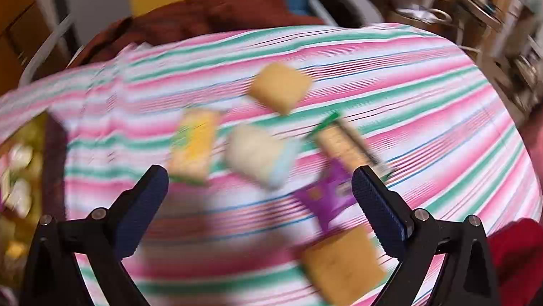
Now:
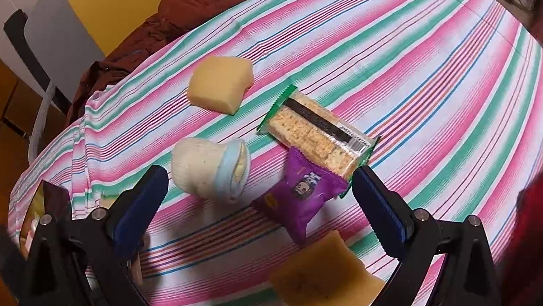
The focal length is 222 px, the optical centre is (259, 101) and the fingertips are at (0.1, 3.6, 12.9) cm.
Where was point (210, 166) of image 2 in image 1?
[271, 154]
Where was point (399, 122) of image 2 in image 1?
[409, 162]
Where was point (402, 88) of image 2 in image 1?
[415, 140]
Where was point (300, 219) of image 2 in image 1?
[333, 213]
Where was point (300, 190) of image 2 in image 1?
[338, 191]
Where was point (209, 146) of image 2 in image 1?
[267, 137]
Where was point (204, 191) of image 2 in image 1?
[260, 173]
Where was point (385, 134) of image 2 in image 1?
[397, 167]
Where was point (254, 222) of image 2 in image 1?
[293, 208]
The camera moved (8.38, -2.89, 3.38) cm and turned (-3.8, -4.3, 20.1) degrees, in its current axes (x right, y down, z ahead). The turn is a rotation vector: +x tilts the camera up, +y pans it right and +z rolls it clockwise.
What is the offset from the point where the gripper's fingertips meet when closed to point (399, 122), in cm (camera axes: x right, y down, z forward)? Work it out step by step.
Same point in image 1: (409, 162)
Lens distortion: too large to triangulate
Estimated depth ≈ 17.9 cm
Right of the camera ≈ 13.3 cm
Down from the camera ≈ 2.0 cm
Offset = (right, down, depth) − fingertips = (13.3, 2.0, 17.9) − (0.1, 3.6, 12.9) = (13.2, -1.6, 5.0) cm
Between the fingers? no
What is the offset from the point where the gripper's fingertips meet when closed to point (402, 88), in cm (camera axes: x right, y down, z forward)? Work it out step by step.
Same point in image 1: (415, 140)
Lens distortion: too large to triangulate
Estimated depth ≈ 19.5 cm
Right of the camera ≈ 14.8 cm
Down from the camera ≈ -1.3 cm
Offset = (right, down, depth) − fingertips = (14.8, -1.3, 19.5) − (0.1, 3.6, 12.9) = (14.7, -4.9, 6.6) cm
Between the fingers? no
